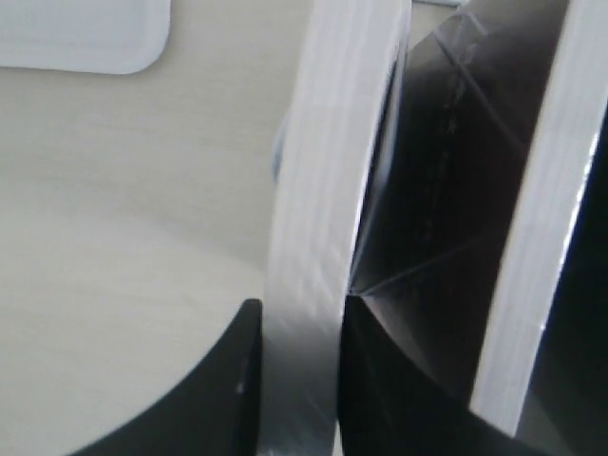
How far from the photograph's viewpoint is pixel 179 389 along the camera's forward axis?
0.252 feet

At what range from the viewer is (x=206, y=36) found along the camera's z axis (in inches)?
11.94

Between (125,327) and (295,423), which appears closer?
(295,423)

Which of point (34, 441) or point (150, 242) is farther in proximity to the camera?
point (34, 441)

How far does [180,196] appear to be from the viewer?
319mm

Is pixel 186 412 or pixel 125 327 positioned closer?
pixel 186 412

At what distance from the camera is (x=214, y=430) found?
64 mm

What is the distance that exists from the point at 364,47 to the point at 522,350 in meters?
0.065

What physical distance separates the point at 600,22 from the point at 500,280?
5.0cm

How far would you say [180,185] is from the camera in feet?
1.043

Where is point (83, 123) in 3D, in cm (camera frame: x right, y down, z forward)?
(-14.9, -5.9, 32.0)

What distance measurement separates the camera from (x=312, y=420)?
91 mm

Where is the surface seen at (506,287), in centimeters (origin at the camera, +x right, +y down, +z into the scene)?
(3.9, 1.5, 9.1)

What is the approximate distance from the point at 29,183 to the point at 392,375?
0.327m

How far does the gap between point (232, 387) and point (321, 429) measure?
0.081ft

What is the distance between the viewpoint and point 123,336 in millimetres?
338

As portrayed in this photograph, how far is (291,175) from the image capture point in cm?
8.6

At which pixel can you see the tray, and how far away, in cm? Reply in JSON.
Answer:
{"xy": [86, 39], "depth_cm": 31.0}
